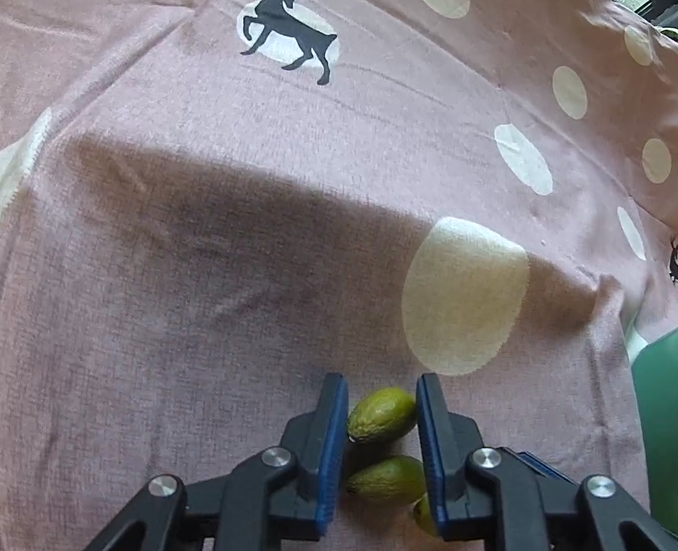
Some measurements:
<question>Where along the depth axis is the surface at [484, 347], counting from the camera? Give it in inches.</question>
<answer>6.0 inches</answer>
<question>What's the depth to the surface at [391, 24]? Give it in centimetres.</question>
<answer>24.2 centimetres</answer>
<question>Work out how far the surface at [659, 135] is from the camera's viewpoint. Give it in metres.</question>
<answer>0.378 metres</answer>
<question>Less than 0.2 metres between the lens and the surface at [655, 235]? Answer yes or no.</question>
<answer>no</answer>
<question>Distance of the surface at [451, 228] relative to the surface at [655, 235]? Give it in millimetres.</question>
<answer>468 millimetres</answer>
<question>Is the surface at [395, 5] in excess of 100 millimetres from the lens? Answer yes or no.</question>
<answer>yes</answer>
